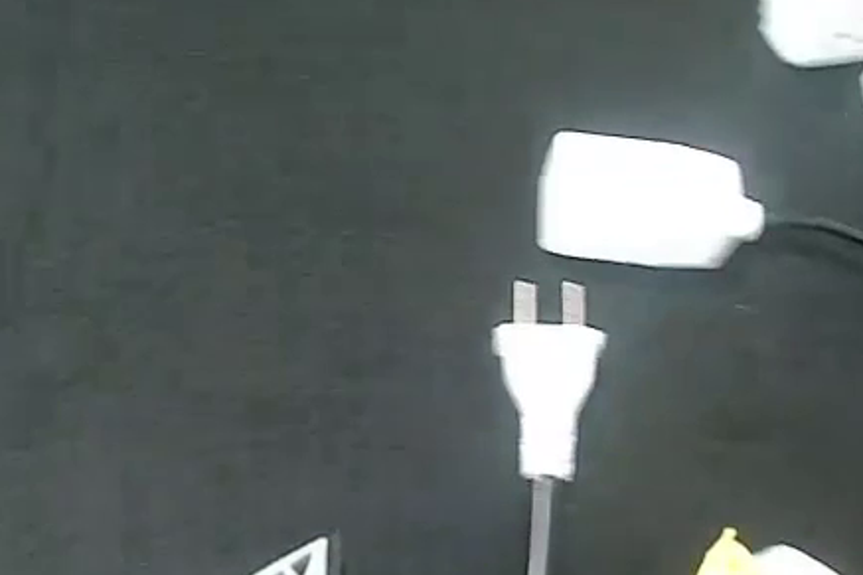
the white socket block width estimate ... 34 millimeters
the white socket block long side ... 62 millimeters
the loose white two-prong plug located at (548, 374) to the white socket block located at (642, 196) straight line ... 58 millimeters
